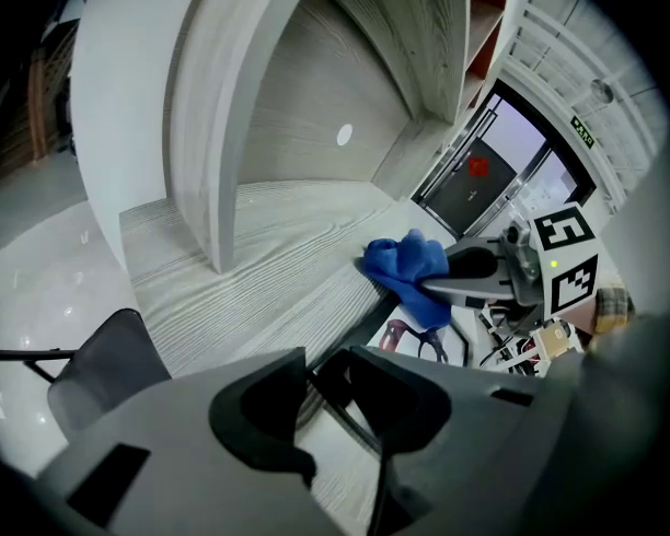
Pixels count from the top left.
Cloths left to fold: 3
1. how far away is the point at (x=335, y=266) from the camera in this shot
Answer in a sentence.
Along the camera's viewing axis, the point at (x=335, y=266) is 17.7 cm out.
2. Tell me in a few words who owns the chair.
Can't tell from the photo.
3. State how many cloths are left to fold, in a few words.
3 cloths
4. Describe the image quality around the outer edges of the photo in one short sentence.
The edges are dark and blurry, with strong wide-angle distortion.
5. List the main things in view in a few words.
Gripper jaws, blue cloth, wooden shelving, black-and-white markers, chair, door, green sign.
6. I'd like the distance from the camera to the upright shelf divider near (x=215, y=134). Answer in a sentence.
From the lens, the upright shelf divider near (x=215, y=134) is about 5.0 cm away.
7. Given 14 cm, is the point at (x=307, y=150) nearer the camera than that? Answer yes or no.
no
